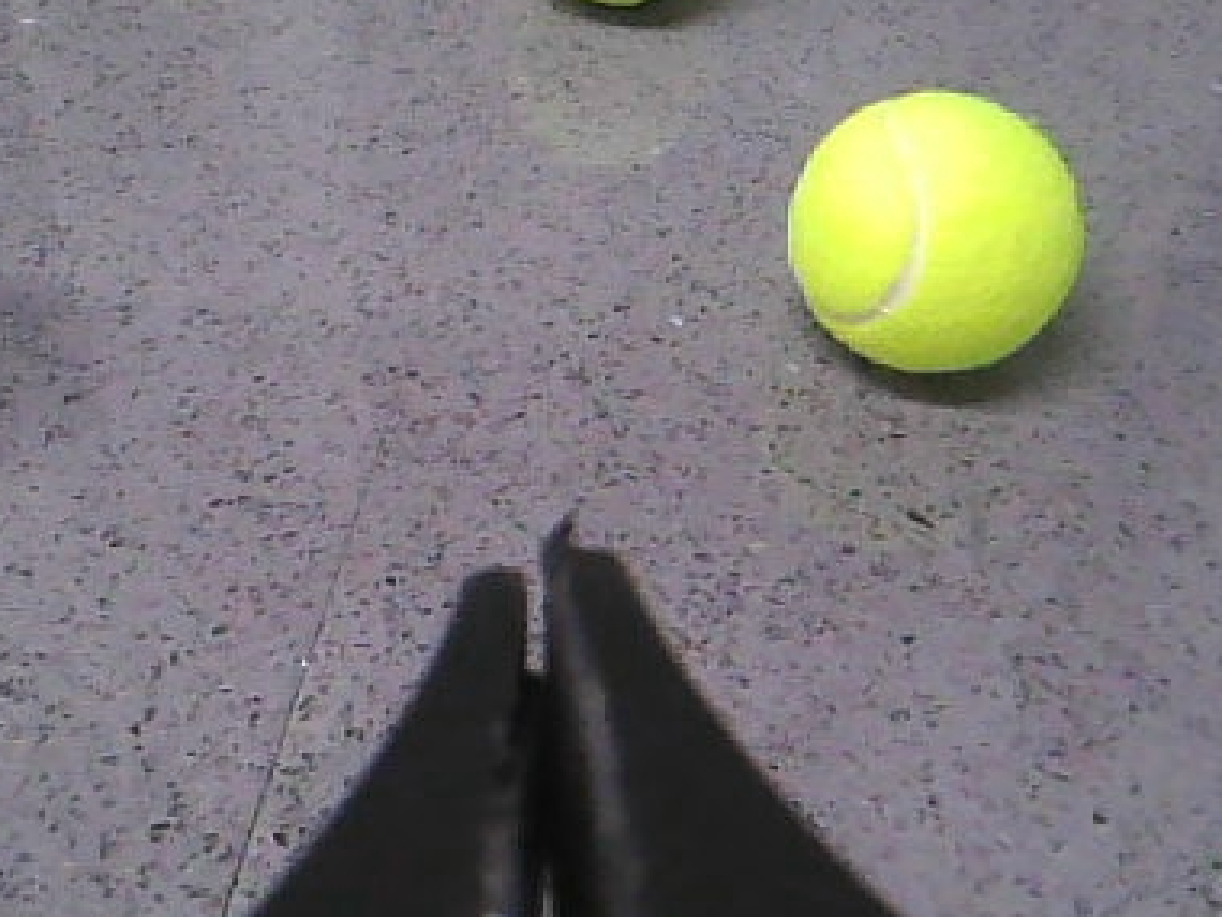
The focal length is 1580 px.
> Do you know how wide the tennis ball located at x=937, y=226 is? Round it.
7 cm
